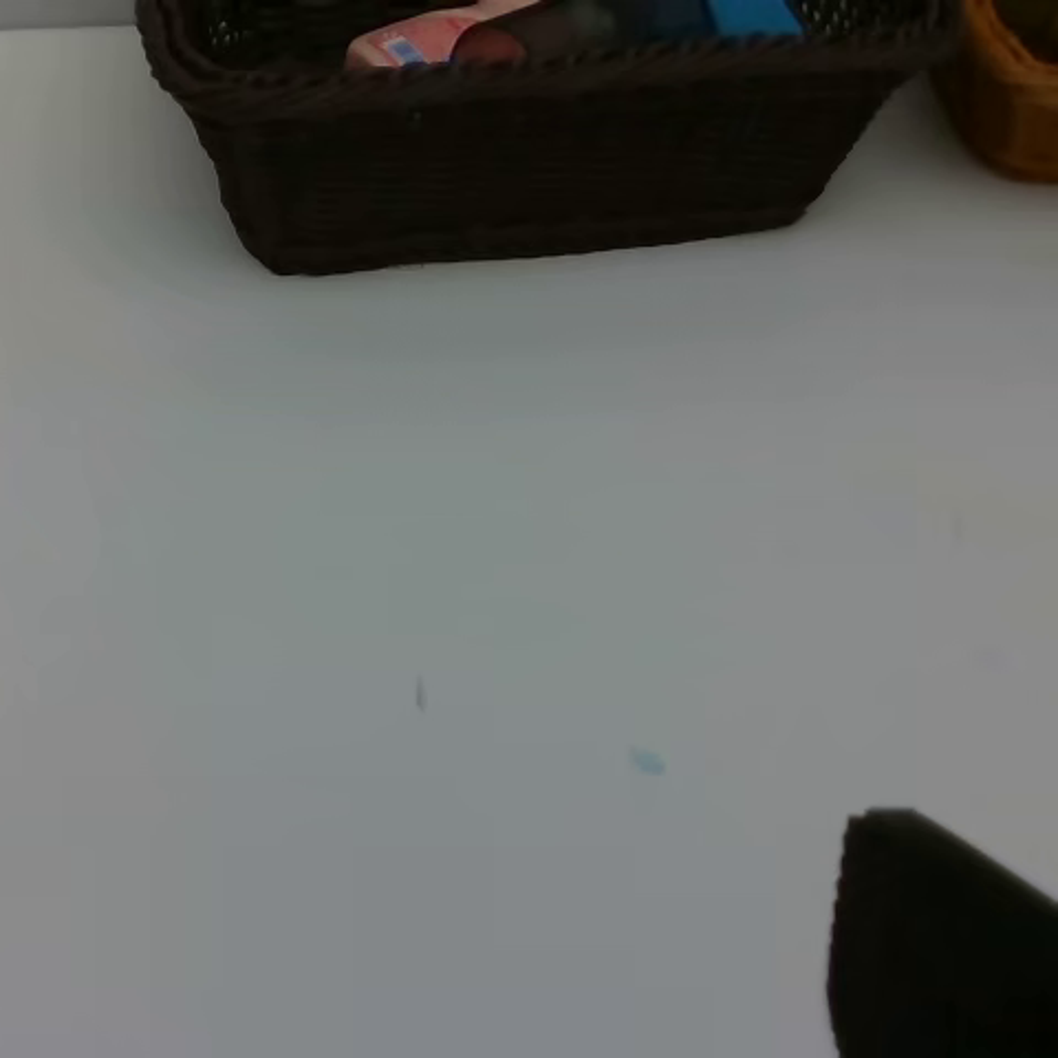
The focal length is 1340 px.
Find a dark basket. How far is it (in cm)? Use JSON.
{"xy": [649, 144], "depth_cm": 49.4}
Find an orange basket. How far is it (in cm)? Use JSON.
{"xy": [997, 89], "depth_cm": 55.3}
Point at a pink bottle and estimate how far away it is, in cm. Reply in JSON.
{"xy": [413, 42], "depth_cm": 58.0}
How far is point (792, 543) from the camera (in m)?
0.455
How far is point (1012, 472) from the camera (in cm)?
47.5
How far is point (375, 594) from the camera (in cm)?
44.1
